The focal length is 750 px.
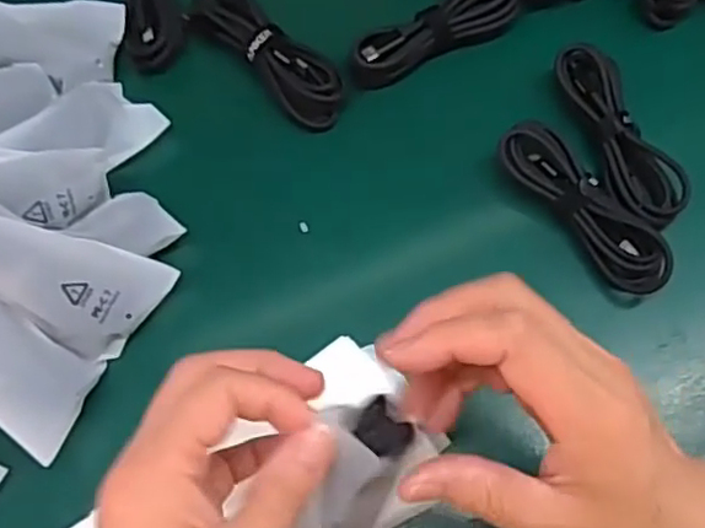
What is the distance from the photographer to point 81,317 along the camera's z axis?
376 mm

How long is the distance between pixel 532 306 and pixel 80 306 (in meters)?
0.226

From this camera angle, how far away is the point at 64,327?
37.6 cm

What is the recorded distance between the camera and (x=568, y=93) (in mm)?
422

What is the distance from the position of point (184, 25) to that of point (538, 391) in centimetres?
32.8

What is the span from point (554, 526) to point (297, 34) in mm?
332

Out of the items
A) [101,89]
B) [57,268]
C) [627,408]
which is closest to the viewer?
[627,408]

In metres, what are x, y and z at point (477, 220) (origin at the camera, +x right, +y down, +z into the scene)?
(0.076, -0.026, 0.449)

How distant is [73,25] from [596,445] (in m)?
0.375

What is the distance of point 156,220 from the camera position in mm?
405

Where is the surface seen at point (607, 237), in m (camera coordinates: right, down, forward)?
(0.136, -0.014, 0.389)

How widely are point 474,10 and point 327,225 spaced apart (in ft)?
0.496

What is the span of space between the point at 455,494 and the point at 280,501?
5.8cm

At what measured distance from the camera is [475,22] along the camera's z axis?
1.447 ft

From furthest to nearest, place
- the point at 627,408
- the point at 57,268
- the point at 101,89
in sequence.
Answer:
the point at 101,89
the point at 57,268
the point at 627,408

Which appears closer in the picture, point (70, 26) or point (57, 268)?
point (57, 268)

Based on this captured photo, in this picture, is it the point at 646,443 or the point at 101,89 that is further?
the point at 101,89

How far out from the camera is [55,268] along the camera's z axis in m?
0.372

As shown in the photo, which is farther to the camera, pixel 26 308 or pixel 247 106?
pixel 247 106

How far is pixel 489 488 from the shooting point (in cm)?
24.5

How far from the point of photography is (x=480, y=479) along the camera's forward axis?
0.244 m

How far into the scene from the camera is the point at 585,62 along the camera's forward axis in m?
0.423

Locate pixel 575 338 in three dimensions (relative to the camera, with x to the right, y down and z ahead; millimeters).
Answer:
(77, 26, 250)
